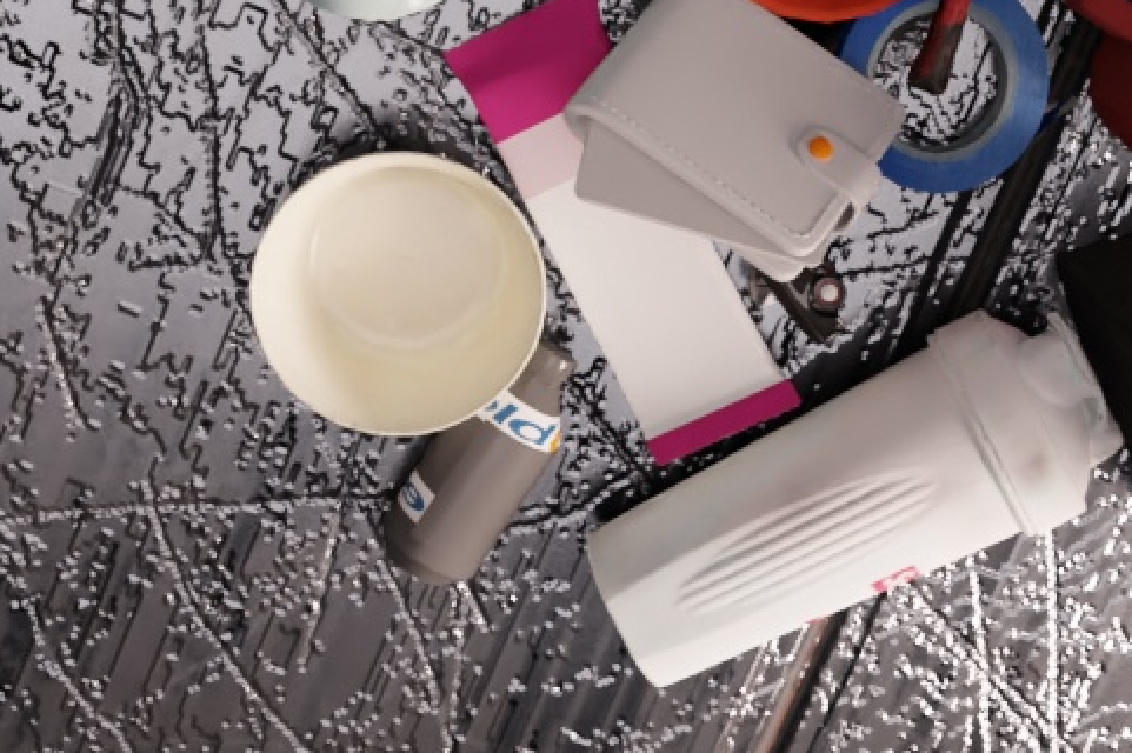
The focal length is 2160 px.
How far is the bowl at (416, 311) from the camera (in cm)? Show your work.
Opposite edges: (248, 293), (549, 293)
Real span parallel to the image plane ≈ 12.2 cm
Apparent span = 549 - 248 = 301 px
Depth = focal length × real span / apparent span = 2160 × 12.2 / 301 = 87.5 cm
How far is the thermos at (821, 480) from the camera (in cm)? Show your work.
Opposite edges: (612, 621), (1094, 382)
Real span parallel to the image plane ≈ 22.6 cm
Apparent span = √((1094 - 612)² + (621 - 382)²) = 538 px
Depth = focal length × real span / apparent span = 2160 × 22.6 / 538 = 90.7 cm
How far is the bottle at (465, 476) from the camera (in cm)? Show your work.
Opposite edges: (561, 344), (405, 570)
Real span parallel to the image plane ≈ 11.5 cm
Apparent span = √((561 - 405)² + (570 - 344)²) = 275 px
Depth = focal length × real span / apparent span = 2160 × 11.5 / 275 = 90.3 cm
